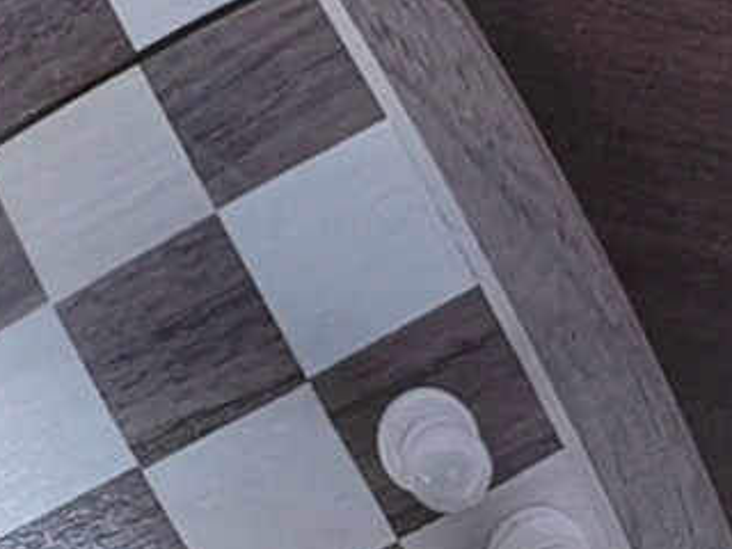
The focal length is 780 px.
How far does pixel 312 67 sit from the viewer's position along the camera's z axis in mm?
121

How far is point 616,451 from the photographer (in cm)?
12.2

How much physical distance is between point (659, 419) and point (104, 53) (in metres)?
0.110

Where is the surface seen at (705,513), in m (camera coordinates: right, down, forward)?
(0.060, 0.041, 0.122)

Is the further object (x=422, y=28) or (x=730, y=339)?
(x=730, y=339)

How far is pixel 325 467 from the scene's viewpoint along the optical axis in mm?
119

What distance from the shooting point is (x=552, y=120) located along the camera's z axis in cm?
14.9

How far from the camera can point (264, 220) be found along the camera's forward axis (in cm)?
12.0

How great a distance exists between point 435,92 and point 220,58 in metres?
0.035

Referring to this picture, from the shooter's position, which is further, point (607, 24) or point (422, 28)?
point (607, 24)

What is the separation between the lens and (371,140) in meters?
0.121

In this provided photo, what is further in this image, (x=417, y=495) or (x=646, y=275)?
(x=646, y=275)

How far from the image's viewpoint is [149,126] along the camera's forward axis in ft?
0.392

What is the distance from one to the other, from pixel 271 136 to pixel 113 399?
0.049 m

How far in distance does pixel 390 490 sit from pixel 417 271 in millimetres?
35

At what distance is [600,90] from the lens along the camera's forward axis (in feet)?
0.493

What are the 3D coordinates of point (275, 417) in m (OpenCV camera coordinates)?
(-0.014, 0.022, 0.119)

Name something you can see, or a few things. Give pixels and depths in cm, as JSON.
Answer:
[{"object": "board", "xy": [543, 287], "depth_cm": 12.2}]
